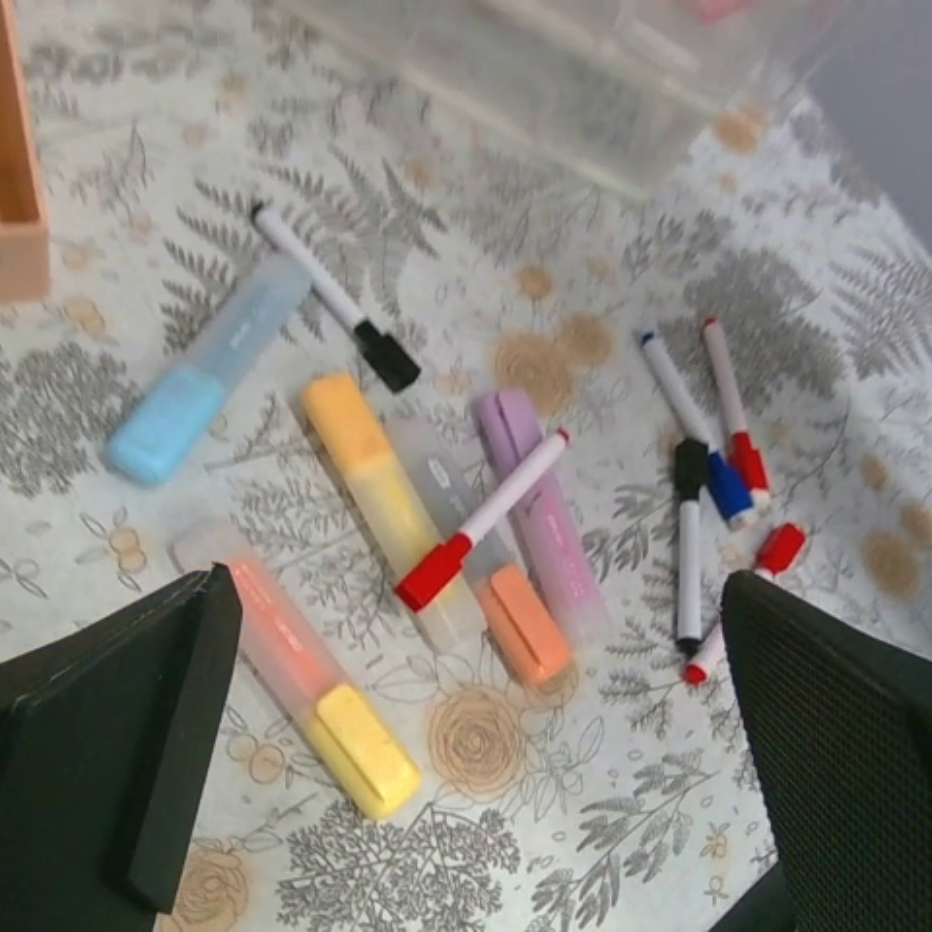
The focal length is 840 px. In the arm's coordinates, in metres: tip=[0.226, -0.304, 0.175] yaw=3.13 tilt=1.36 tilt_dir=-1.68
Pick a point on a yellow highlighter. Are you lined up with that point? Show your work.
Yellow highlighter: pixel (327, 703)
Where the gripper would land if it went straight down: (281, 732)
Error right in the image ~ 0.011 m
Error up in the image ~ 0.007 m
Image right, in the arm's axes = (cos(yaw), sin(yaw)) = (cos(3.13), sin(3.13)) = (-1.000, 0.012)
Image up, in the arm's axes = (-sin(yaw), cos(yaw)) = (-0.012, -1.000)
Move = error right * image right + error up * image up = 0.011 * (-1.000, 0.012) + 0.007 * (-0.012, -1.000) = (-0.011, -0.007) m
Goal = tip + move = (0.226, -0.304) + (-0.011, -0.007) = (0.215, -0.311) m
Distance to move = sqrt((-0.011)**2 + (-0.007)**2) = 0.013 m
Lined up (within 0.02 m)? 0.013 < 0.02, so yes
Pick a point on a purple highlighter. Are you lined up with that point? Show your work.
Purple highlighter: pixel (554, 554)
Where the gripper would land if it went straight down: (281, 732)
Error right in the image ~ 0.101 m
Error up in the image ~ 0.076 m
Image right, in the arm's axes = (cos(yaw), sin(yaw)) = (cos(3.13), sin(3.13)) = (-1.000, 0.012)
Image up, in the arm's axes = (-sin(yaw), cos(yaw)) = (-0.012, -1.000)
Move = error right * image right + error up * image up = 0.101 * (-1.000, 0.012) + 0.076 * (-0.012, -1.000) = (-0.102, -0.075) m
Goal = tip + move = (0.226, -0.304) + (-0.102, -0.075) = (0.124, -0.379) m
Distance to move = sqrt((-0.102)**2 + (-0.075)**2) = 0.127 m
Lined up (within 0.02 m)? 0.127 >= 0.02, so no
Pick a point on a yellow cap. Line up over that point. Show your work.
Yellow cap: pixel (331, 399)
Where the gripper would land if it went straight down: (281, 732)
Error right in the image ~ 0.002 m
Error up in the image ~ 0.124 m
Image right, in the arm's axes = (cos(yaw), sin(yaw)) = (cos(3.13), sin(3.13)) = (-1.000, 0.012)
Image up, in the arm's axes = (-sin(yaw), cos(yaw)) = (-0.012, -1.000)
Move = error right * image right + error up * image up = 0.002 * (-1.000, 0.012) + 0.124 * (-0.012, -1.000) = (-0.003, -0.124) m
Goal = tip + move = (0.226, -0.304) + (-0.003, -0.124) = (0.223, -0.428) m
Distance to move = sqrt((-0.003)**2 + (-0.124)**2) = 0.124 m
Lined up already (within 0.02 m)? 0.124 >= 0.02, so no
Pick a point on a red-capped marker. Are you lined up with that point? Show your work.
Red-capped marker: pixel (433, 571)
Where the gripper would land if it went straight down: (281, 732)
Error right in the image ~ 0.043 m
Error up in the image ~ 0.056 m
Image right, in the arm's axes = (cos(yaw), sin(yaw)) = (cos(3.13), sin(3.13)) = (-1.000, 0.012)
Image up, in the arm's axes = (-sin(yaw), cos(yaw)) = (-0.012, -1.000)
Move = error right * image right + error up * image up = 0.043 * (-1.000, 0.012) + 0.056 * (-0.012, -1.000) = (-0.044, -0.055) m
Goal = tip + move = (0.226, -0.304) + (-0.044, -0.055) = (0.182, -0.359) m
Distance to move = sqrt((-0.044)**2 + (-0.055)**2) = 0.070 m
Lined up (within 0.02 m)? 0.070 >= 0.02, so no
